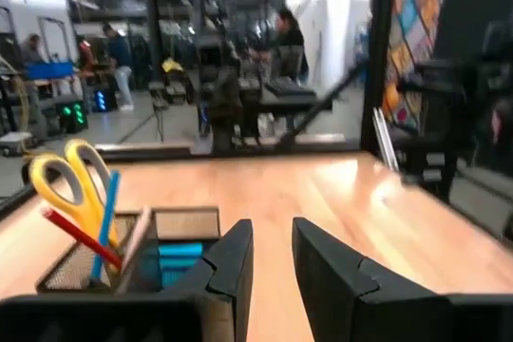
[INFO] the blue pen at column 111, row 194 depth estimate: 25.4 cm
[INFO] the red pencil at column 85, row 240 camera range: 22.0 cm
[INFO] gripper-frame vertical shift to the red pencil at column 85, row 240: Down by 6.5 cm
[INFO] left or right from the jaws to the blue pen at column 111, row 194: Left
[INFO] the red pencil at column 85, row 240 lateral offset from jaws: Left by 12.2 cm
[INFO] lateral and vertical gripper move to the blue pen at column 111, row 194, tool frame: Left by 11.8 cm, down by 4.7 cm
